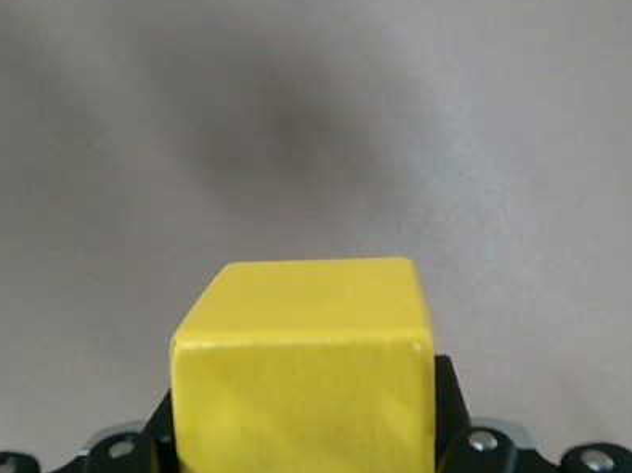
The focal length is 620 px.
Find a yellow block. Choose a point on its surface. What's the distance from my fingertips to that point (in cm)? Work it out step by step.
Where the fingertips would meet: pixel (319, 385), depth ≈ 16.4 cm
Yellow block: pixel (303, 358), depth ≈ 11.6 cm
Ahead = object depth - fingertip depth = 11.6 - 16.4 = -4.8 cm
Right of the fingertips ≈ 0.0 cm
Down from the fingertips ≈ -2.3 cm
Total distance = √(ahead² + right² + down²) = √((-4.8)² + 0.0² + (-2.3)²) = 5.3 cm
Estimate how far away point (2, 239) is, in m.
0.32
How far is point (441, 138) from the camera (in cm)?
32.2
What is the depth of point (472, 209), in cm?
32.6
